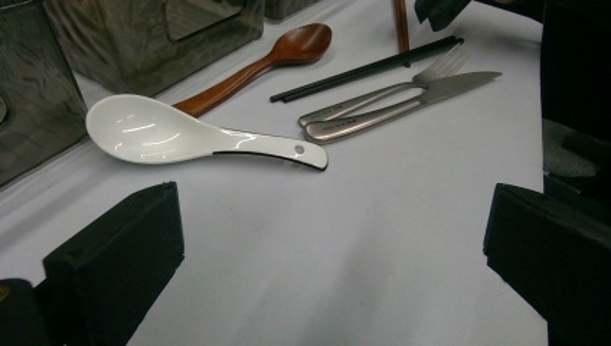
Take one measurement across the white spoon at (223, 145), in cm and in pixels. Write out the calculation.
True span ≈ 13.4 cm
Edges: (87, 119), (325, 166)
Apparent span = √((325 − 87)² + (166 − 119)²) = 243 px
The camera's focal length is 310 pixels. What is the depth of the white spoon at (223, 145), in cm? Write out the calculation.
Distance = focal length × true span ÷ apparent span = 310 × 13.4 ÷ 243 = 17.1 cm
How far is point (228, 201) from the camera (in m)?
0.173
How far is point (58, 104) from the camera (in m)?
0.163
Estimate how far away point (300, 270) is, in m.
0.153
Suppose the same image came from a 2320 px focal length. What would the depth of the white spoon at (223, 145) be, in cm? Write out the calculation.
Distance = focal length × true span ÷ apparent span = 2320 × 13.4 ÷ 243 = 127.9 cm
